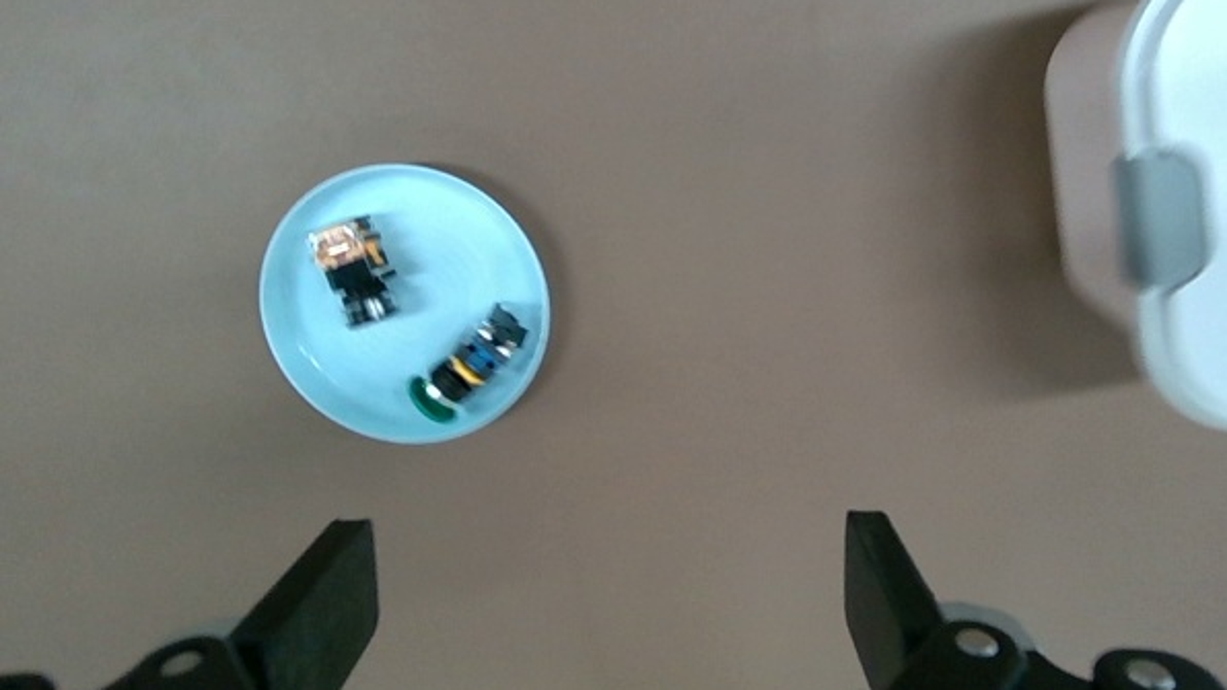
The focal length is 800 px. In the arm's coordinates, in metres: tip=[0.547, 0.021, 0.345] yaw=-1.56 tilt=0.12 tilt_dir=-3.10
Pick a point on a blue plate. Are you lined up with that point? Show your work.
Blue plate: at (388, 377)
Spot straight below the gripper: (646, 212)
Gap right in the image: about -0.177 m
Gap up in the image: about -0.108 m
Image right, in the arm's axes = (cos(yaw), sin(yaw)) = (cos(-1.56), sin(-1.56)) = (0.011, -1.000)
Image up, in the arm's axes = (-sin(yaw), cos(yaw)) = (1.000, 0.011)
Move = gap right * image right + gap up * image up = -0.177 * (0.011, -1.000) + (-0.108) * (1.000, 0.011) = (-0.110, 0.176) m
Goal = tip + move = (0.547, 0.021) + (-0.110, 0.176) = (0.437, 0.197) m
Length of the move = sqrt((-0.110)^2 + 0.176^2) = 0.208 m
Lined up (within 0.02 m)? 0.208 >= 0.02, so no
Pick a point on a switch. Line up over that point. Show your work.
Switch: at (480, 357)
Spot straight below the gripper: (646, 212)
Gap right in the image: about -0.106 m
Gap up in the image: about -0.082 m
Image right, in the arm's axes = (cos(yaw), sin(yaw)) = (cos(-1.56), sin(-1.56)) = (0.011, -1.000)
Image up, in the arm's axes = (-sin(yaw), cos(yaw)) = (1.000, 0.011)
Move = gap right * image right + gap up * image up = -0.106 * (0.011, -1.000) + (-0.082) * (1.000, 0.011) = (-0.083, 0.105) m
Goal = tip + move = (0.547, 0.021) + (-0.083, 0.105) = (0.464, 0.126) m
Length of the move = sqrt((-0.083)^2 + 0.105^2) = 0.134 m
Lined up to begin with (within 0.02 m)? 0.134 >= 0.02, so no
